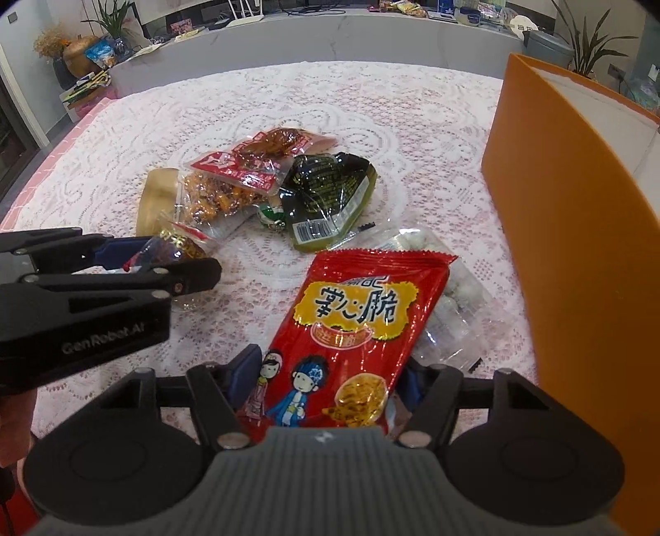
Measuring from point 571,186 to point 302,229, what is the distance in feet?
0.56

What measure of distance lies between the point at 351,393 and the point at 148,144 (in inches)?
15.36

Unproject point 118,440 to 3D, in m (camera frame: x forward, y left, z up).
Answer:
(0.049, 0.045, -0.035)

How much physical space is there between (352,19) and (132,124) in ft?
4.32

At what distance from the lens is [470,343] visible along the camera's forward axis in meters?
0.17

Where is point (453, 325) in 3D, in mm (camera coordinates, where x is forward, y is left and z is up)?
(172, -76, -28)

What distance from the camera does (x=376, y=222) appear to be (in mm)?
221

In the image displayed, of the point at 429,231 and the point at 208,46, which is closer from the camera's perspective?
the point at 429,231

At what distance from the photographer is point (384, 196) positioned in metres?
0.24

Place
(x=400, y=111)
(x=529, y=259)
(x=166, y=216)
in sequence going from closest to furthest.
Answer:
(x=529, y=259), (x=166, y=216), (x=400, y=111)

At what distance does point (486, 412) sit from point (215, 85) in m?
0.53

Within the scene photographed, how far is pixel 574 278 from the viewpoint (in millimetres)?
121

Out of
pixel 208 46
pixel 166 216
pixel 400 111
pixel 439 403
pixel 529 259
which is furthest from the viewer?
pixel 208 46

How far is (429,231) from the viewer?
0.21 m

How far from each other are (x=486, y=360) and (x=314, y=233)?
0.14 meters

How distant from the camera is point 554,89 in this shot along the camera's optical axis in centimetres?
11.4

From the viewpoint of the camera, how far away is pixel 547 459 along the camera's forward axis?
0.140 ft

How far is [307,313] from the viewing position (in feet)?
0.44

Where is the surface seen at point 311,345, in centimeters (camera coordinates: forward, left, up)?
(12.5, 0.6, -2.7)

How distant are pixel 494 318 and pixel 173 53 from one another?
6.494ft

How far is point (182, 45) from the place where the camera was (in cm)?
123.4

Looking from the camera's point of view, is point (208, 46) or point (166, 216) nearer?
point (166, 216)

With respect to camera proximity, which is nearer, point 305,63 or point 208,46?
point 305,63
